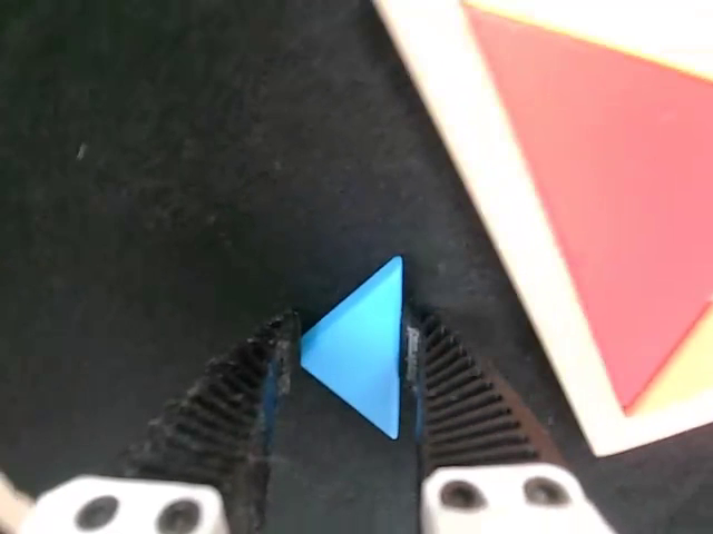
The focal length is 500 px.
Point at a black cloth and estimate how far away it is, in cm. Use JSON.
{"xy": [216, 161], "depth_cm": 10.0}
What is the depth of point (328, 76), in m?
0.092
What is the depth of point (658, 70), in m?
0.090
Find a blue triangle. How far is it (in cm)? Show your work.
Pixel: (350, 349)
Edges: (302, 345), (399, 347)
Span in pixels = √((399 − 302)² + (347 − 345)²) = 97 px
Real span ≈ 2.3 cm
Depth = focal length × real span ÷ span in pixels = 500 × 2.3 ÷ 97 = 11.9 cm
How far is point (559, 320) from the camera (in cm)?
11.3
